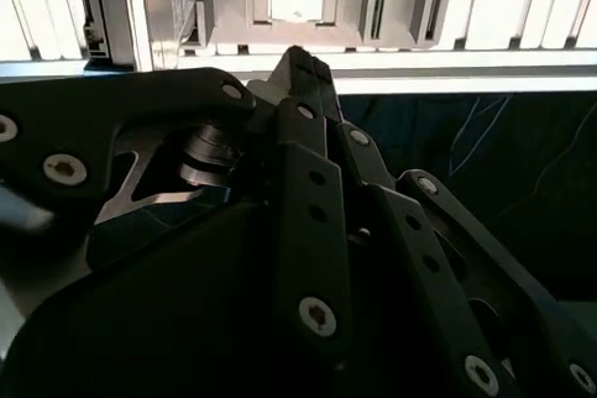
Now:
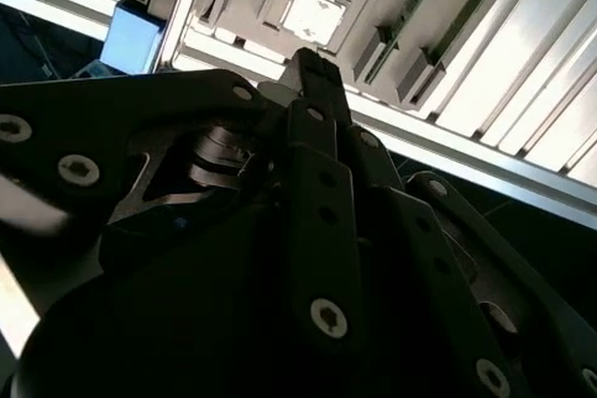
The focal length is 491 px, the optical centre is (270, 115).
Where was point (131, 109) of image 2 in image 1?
on the gripper
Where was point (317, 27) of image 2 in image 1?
[304, 6]
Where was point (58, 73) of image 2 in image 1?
hidden
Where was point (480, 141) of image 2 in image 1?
[520, 48]
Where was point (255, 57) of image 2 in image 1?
[261, 57]
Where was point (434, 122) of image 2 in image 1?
[463, 48]
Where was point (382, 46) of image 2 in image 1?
out of view
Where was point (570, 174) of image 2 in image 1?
out of view
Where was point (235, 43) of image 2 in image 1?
[239, 52]
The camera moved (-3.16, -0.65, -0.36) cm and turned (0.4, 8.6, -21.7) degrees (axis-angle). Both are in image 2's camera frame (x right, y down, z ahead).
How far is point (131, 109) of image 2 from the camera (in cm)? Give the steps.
Same point in image 1: it moves with the camera, so can't triangulate
Depth by eye ~ 9.1 cm
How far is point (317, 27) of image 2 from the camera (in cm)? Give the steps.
Same point in image 1: (304, 6)
Lens distortion: small
Corrected for the turn = (304, 6) rotated by (-0.4, -8.6, 21.7) degrees = (269, 16)
Disparity in x = 269 - 317 = -48 px
Pixels from centre = 269 - 270 = -1 px
Depth = (focal length * move right - pixels from centre * move ahead) / disparity = (491 * (-3.16) - (-1) * (-0.36)) / (-48) = (-1551.56 - 0.36) / (-48) = -1551.92 / (-48) = 32.3 cm
